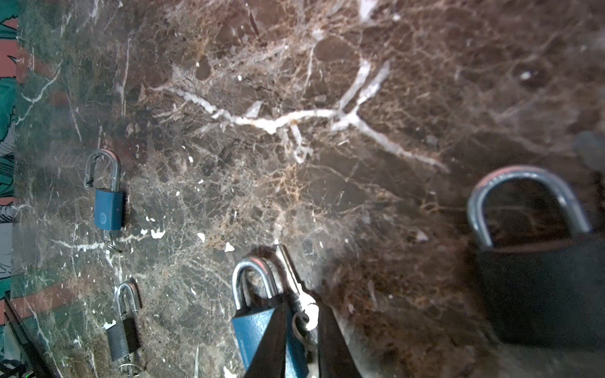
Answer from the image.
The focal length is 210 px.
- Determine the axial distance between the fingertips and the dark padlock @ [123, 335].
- 5.9 centimetres
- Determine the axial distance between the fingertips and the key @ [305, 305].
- 1.4 centimetres
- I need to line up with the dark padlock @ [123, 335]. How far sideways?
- 16.0 centimetres left
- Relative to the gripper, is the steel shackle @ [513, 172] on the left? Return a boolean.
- False
